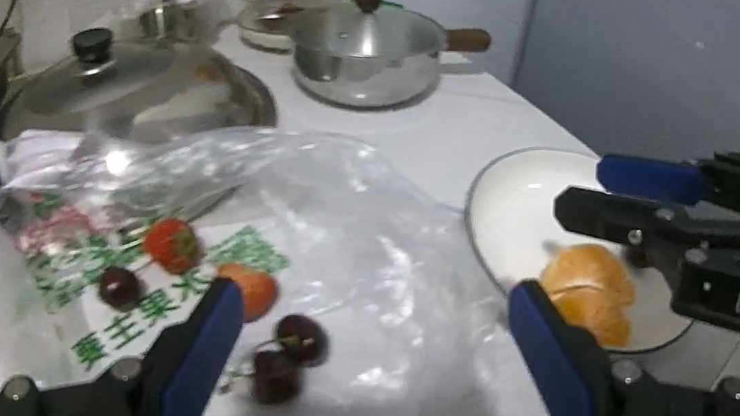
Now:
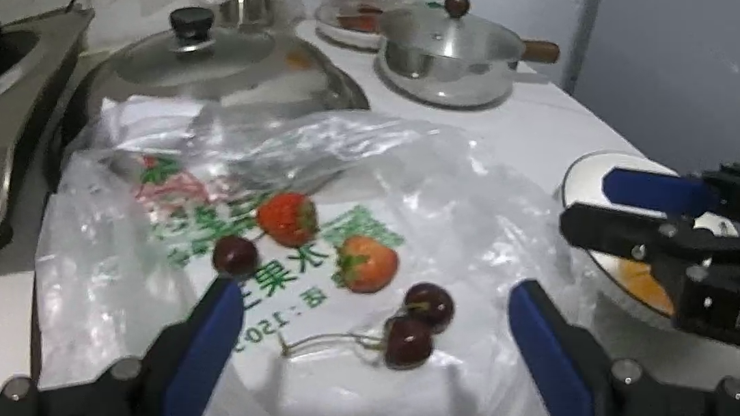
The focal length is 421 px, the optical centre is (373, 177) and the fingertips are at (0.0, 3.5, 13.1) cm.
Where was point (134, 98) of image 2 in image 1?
[27, 133]
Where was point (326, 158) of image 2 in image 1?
[202, 181]
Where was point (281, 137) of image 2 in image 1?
[153, 164]
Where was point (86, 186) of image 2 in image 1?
out of view
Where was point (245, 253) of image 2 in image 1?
[128, 283]
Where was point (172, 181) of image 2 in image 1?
[58, 214]
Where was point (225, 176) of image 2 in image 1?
[110, 206]
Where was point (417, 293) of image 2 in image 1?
[286, 326]
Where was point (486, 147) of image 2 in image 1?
[378, 156]
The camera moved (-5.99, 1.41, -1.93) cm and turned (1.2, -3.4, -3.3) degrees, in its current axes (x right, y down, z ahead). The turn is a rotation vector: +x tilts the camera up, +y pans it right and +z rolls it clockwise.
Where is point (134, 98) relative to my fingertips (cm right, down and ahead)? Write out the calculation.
Match in image 1: (27, 133)
Lens distortion: too large to triangulate
Depth by eye ≈ 24.3 cm
Right of the camera ≈ -15.8 cm
Down from the camera ≈ -5.2 cm
Offset = (right, down, depth) - fingertips = (-15.8, -5.2, 24.3) - (0.0, 3.5, 13.1) = (-15.8, -8.7, 11.2) cm
Is that point where the fingertips would close? no
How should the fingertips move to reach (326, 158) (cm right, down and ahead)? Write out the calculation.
Match in image 1: (202, 181)
Lens distortion: too large to triangulate
Depth by eye ≈ 26.5 cm
Right of the camera = (x - centre x) × depth / focal length = (326 - 373) × 26.5 / 421 = -3.0 cm
Down from the camera = (y - centre y) × depth / focal length = (158 - 177) × 26.5 / 421 = -1.2 cm
Offset = (right, down, depth) - fingertips = (-3.0, -1.2, 26.5) - (0.0, 3.5, 13.1) = (-3.0, -4.7, 13.4) cm
Is that point where the fingertips would close? no
